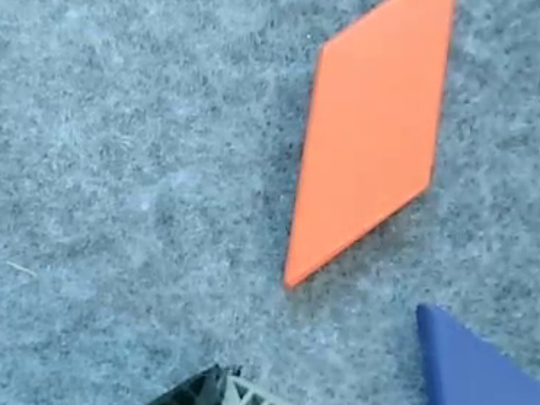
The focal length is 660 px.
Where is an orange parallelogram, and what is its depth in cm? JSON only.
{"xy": [368, 150], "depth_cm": 12.5}
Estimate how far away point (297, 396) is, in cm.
13.1
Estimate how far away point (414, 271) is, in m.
0.13
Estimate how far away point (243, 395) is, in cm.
12.0
